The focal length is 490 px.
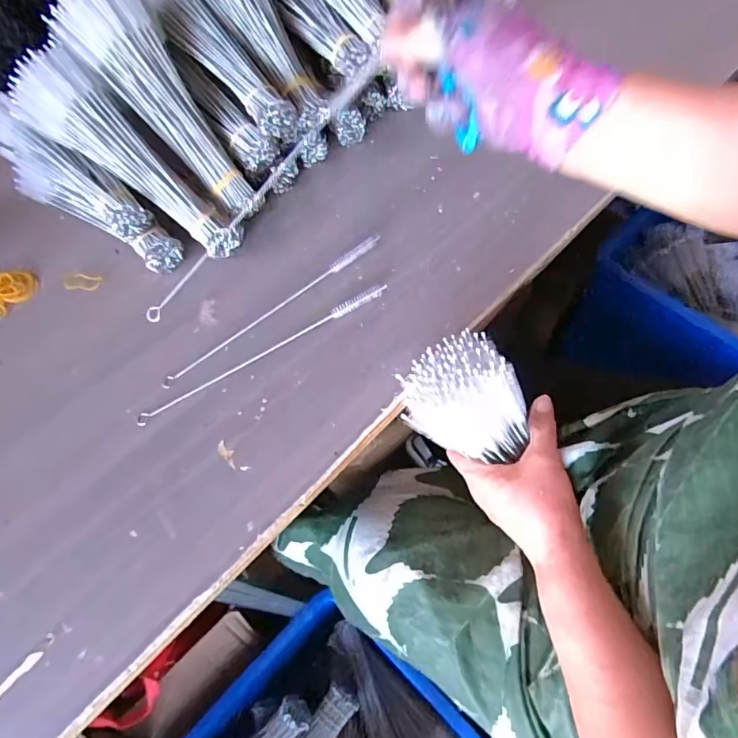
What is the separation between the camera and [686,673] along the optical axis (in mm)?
205

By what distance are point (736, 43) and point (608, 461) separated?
94.7 cm

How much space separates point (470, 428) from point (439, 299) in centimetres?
13.5

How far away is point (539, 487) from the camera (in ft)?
1.12

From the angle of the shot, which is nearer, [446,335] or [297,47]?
[446,335]

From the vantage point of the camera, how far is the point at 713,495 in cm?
24.3

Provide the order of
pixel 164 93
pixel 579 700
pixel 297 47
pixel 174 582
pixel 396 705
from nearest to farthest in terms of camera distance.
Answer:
pixel 579 700 → pixel 174 582 → pixel 164 93 → pixel 297 47 → pixel 396 705

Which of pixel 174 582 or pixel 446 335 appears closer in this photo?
pixel 174 582

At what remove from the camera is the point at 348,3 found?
49.0cm

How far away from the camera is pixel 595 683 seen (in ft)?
0.90

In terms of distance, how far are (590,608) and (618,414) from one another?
0.651 ft

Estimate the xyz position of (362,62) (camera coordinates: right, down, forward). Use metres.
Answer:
(-0.006, -0.314, 0.496)

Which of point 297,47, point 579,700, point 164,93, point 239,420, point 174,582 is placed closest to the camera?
point 579,700

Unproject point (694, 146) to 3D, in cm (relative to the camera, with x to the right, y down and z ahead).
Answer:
(18.8, -12.8, 27.3)

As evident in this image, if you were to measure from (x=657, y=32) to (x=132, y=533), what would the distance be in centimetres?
116.9

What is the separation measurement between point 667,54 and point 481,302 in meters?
0.88

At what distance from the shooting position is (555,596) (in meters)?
0.31

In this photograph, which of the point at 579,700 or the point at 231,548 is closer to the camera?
the point at 579,700

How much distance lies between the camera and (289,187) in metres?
0.52

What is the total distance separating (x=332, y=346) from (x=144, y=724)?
1.870 ft

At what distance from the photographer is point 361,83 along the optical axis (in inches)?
20.07

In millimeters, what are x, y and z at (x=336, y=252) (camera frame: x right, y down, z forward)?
(-31, -114, 480)

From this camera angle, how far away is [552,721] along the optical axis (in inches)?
13.64
